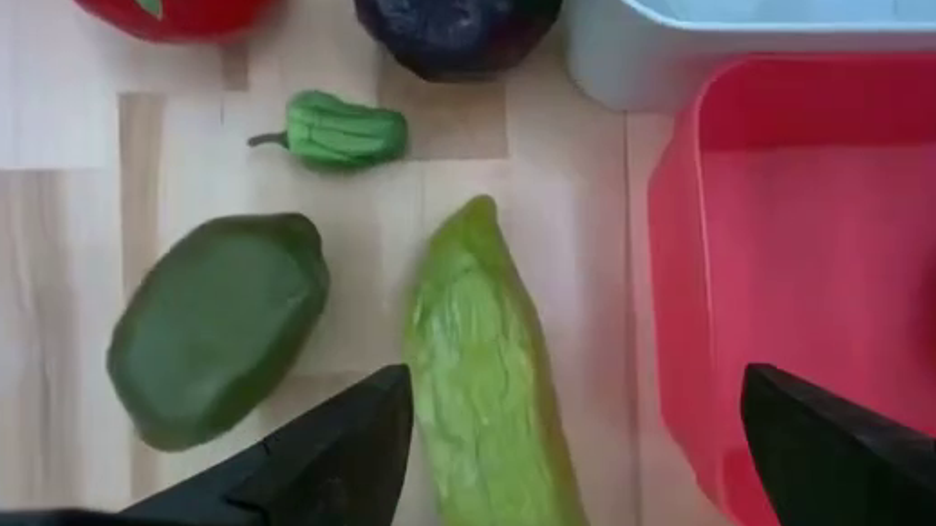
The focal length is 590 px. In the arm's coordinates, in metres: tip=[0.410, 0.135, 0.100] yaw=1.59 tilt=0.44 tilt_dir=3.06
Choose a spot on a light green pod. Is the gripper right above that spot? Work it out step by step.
Light green pod: pixel (490, 407)
Where the gripper would land: (551, 372)
Offset right in the picture ≈ -0.018 m
Offset up in the picture ≈ -0.009 m
Picture right, in the arm's axes = (cos(yaw), sin(yaw)) = (cos(1.59), sin(1.59)) = (-0.019, 1.000)
Picture up, in the arm's axes = (-sin(yaw), cos(yaw)) = (-1.000, -0.019)
Move = offset right × picture right + offset up × picture up = -0.018 × (-0.019, 1.000) + (-0.009) × (-1.000, -0.019) = (0.009, -0.018) m
Goal = tip + move = (0.410, 0.135) + (0.009, -0.018) = (0.419, 0.117) m
Distance to move = √(0.009² + (-0.018)²) = 0.02012 m
Lined up (within 0.02 m)? 0.02012 ≥ 0.02, so no
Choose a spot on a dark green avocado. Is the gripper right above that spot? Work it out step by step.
Dark green avocado: pixel (219, 328)
Where the gripper would land: (551, 372)
Offset right in the picture ≈ -0.092 m
Offset up in the picture ≈ 0.014 m
Picture right, in the arm's axes = (cos(yaw), sin(yaw)) = (cos(1.59), sin(1.59)) = (-0.019, 1.000)
Picture up, in the arm's axes = (-sin(yaw), cos(yaw)) = (-1.000, -0.019)
Move = offset right × picture right + offset up × picture up = -0.092 × (-0.019, 1.000) + 0.014 × (-1.000, -0.019) = (-0.012, -0.092) m
Goal = tip + move = (0.410, 0.135) + (-0.012, -0.092) = (0.398, 0.043) m
Distance to move = √((-0.012)² + (-0.092)²) = 0.093 m
Lined up (within 0.02 m)? 0.093 ≥ 0.02, so no
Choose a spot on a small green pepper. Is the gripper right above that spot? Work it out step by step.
Small green pepper: pixel (340, 129)
Where the gripper would land: (551, 372)
Offset right in the picture ≈ -0.067 m
Offset up in the picture ≈ 0.077 m
Picture right, in the arm's axes = (cos(yaw), sin(yaw)) = (cos(1.59), sin(1.59)) = (-0.019, 1.000)
Picture up, in the arm's axes = (-sin(yaw), cos(yaw)) = (-1.000, -0.019)
Move = offset right × picture right + offset up × picture up = -0.067 × (-0.019, 1.000) + 0.077 × (-1.000, -0.019) = (-0.076, -0.068) m
Goal = tip + move = (0.410, 0.135) + (-0.076, -0.068) = (0.334, 0.067) m
Distance to move = √((-0.076)² + (-0.068)²) = 0.102 m
Lined up (within 0.02 m)? 0.102 ≥ 0.02, so no
